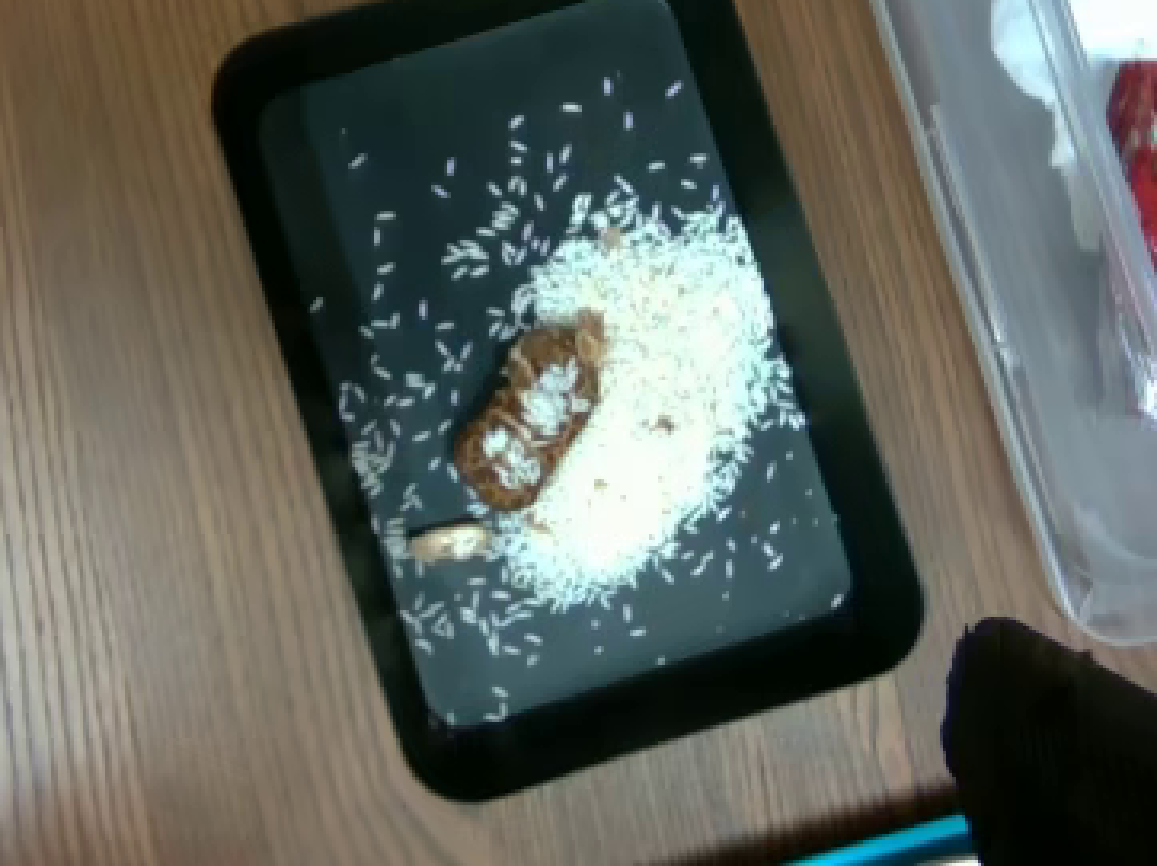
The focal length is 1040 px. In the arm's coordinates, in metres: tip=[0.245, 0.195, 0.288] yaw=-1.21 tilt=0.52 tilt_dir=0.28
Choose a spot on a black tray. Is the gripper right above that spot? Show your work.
Black tray: pixel (385, 87)
Going straight down, the gripper lands at: (419, 436)
Offset right in the picture ≈ -0.014 m
Offset up in the picture ≈ 0.132 m
Picture right, in the arm's axes = (cos(yaw), sin(yaw)) = (cos(-1.21), sin(-1.21)) = (0.353, -0.936)
Picture up, in the arm's axes = (-sin(yaw), cos(yaw)) = (0.936, 0.353)
Move = offset right * picture right + offset up * picture up = -0.014 * (0.353, -0.936) + 0.132 * (0.936, 0.353) = (0.119, 0.060) m
Target = tip + move = (0.245, 0.195) + (0.119, 0.060) = (0.364, 0.255) m
Distance to move = sqrt(0.119^2 + 0.060^2) = 0.133 m
Lined up (within 0.02 m)? 0.133 >= 0.02, so no
